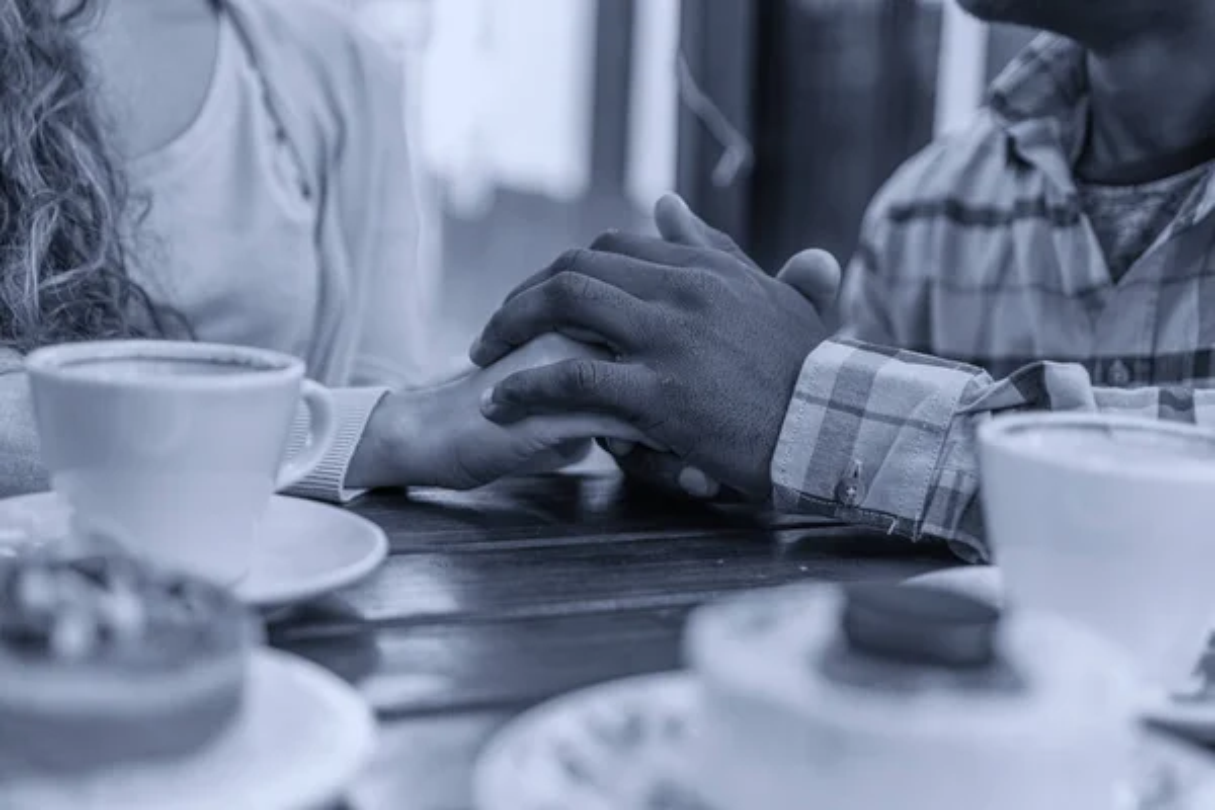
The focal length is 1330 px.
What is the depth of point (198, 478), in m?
0.600
